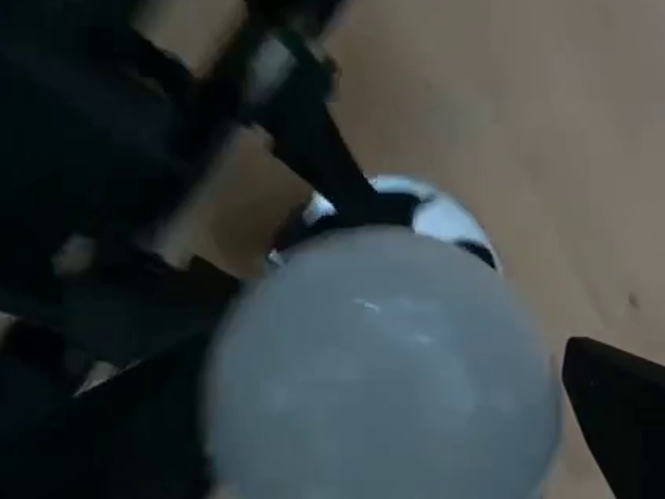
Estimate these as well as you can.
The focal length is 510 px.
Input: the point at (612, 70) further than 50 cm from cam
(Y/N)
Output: N
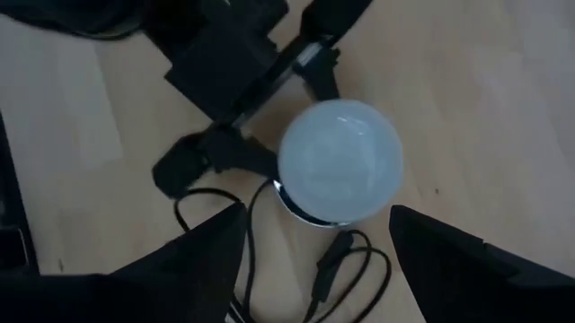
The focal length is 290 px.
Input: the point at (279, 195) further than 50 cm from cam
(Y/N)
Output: N
